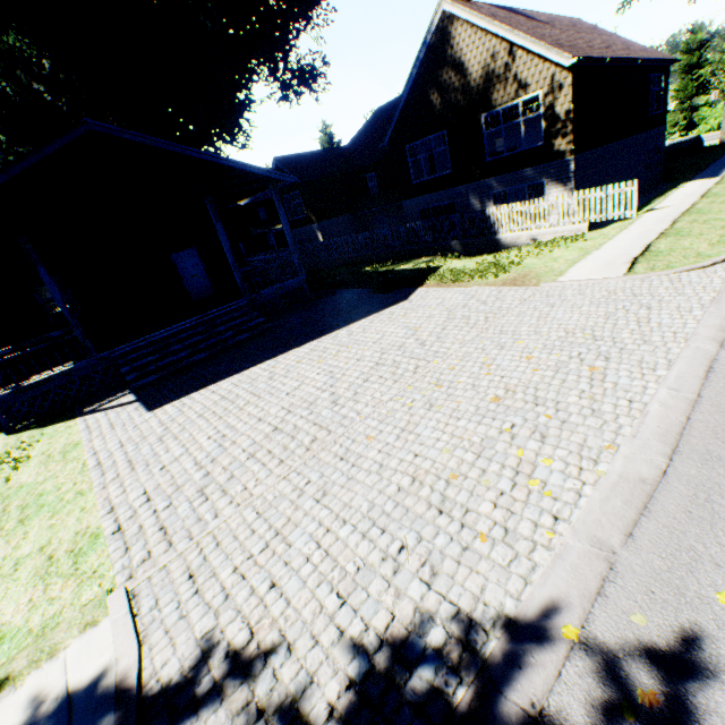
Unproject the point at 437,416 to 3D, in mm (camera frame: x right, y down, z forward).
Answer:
(1086, 776, 5227)

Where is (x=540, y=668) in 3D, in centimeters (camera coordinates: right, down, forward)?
(118, 202, 239)

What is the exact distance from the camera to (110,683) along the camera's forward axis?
2953mm

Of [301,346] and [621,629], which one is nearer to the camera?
[621,629]

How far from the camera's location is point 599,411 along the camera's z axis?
441 cm

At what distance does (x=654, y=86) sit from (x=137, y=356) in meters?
30.7

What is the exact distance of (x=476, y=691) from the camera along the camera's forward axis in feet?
7.78

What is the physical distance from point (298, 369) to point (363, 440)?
364 centimetres

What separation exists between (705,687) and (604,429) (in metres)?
2.43

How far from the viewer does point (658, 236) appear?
33.4 ft

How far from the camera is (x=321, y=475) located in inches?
187

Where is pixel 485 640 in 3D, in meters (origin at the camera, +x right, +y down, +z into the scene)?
(0.89, 2.00, 2.61)

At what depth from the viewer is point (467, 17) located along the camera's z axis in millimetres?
15961

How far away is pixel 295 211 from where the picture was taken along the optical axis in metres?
34.7

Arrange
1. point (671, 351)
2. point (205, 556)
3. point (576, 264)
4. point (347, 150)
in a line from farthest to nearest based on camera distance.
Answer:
1. point (347, 150)
2. point (576, 264)
3. point (671, 351)
4. point (205, 556)

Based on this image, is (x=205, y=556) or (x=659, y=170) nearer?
(x=205, y=556)

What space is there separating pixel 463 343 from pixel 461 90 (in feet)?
55.7

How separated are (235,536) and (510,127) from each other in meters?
36.8

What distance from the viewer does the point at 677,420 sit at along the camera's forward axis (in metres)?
4.00

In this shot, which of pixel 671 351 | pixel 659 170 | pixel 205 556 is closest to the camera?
pixel 205 556

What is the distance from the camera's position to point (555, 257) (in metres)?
11.3

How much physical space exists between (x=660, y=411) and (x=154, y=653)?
5.68 meters

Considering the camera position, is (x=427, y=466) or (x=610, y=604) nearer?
(x=610, y=604)
